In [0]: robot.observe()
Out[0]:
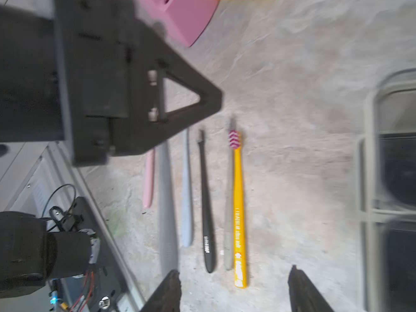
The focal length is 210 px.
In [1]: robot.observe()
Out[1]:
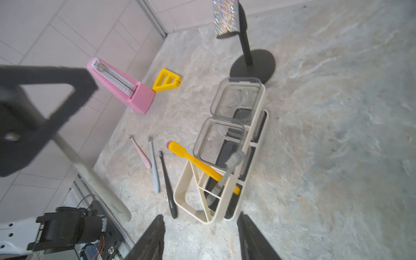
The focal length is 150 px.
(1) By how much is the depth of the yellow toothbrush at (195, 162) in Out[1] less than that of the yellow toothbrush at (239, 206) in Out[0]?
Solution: 2.4 inches
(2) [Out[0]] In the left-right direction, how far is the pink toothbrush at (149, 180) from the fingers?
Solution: left 5.6 inches
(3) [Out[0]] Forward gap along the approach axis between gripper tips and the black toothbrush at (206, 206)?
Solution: 6.6 inches
